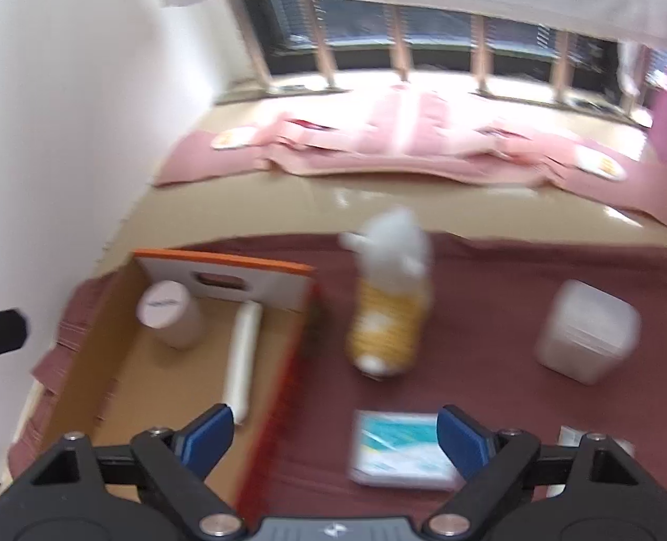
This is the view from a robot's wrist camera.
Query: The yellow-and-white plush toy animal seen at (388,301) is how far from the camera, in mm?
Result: Around 311 mm
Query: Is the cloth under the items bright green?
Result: No, it's dark reddish-maroon.
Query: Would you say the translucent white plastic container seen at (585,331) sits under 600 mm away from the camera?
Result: Yes
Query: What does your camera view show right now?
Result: Your gripper is above a dark reddish cloth with an open box and several small items on it, near a barred window with a pink fabric item lying in front of it.
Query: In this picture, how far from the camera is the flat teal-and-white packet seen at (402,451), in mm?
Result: Around 265 mm
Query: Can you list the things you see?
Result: Open box, pale cylinder, white stick, plush-like figure, teal-and-white packet, whitish container, pink fabric item, barred window
